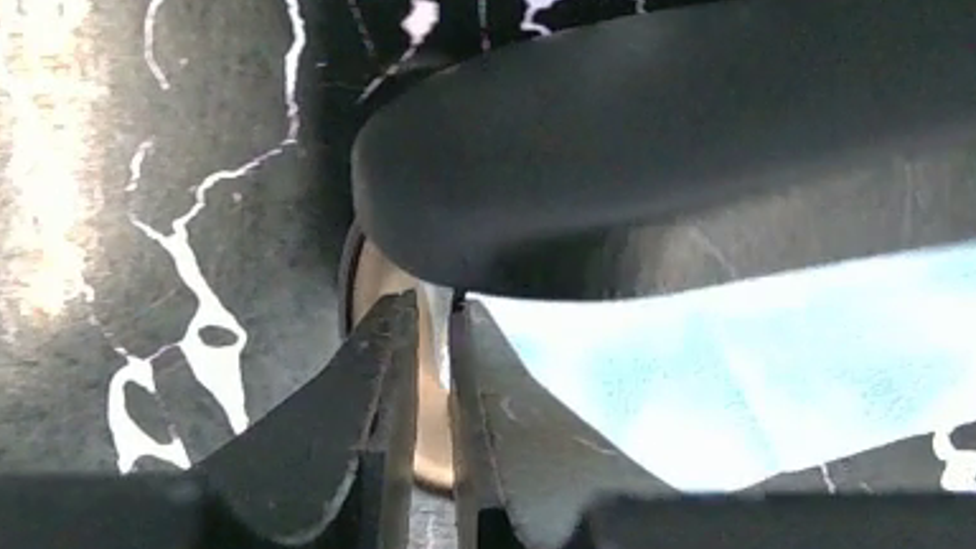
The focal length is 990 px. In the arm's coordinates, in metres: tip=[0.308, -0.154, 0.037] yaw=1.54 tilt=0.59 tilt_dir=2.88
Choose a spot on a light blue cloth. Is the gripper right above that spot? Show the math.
Light blue cloth: at (730, 387)
Going straight down, the gripper lands at: (430, 323)
Gap right in the image ≈ 0.058 m
Gap up in the image ≈ -0.023 m
Image right, in the arm's axes = (cos(yaw), sin(yaw)) = (cos(1.54), sin(1.54)) = (0.031, 1.000)
Image up, in the arm's axes = (-sin(yaw), cos(yaw)) = (-1.000, 0.031)
Move = gap right × image right + gap up × image up = 0.058 × (0.031, 1.000) + (-0.023) × (-1.000, 0.031) = (0.025, 0.057) m
Target = tip + move = (0.308, -0.154) + (0.025, 0.057) = (0.333, -0.097) m
Distance to move = √(0.025² + 0.057²) = 0.062 m
Lined up (within 0.02 m)? 0.062 ≥ 0.02, so no
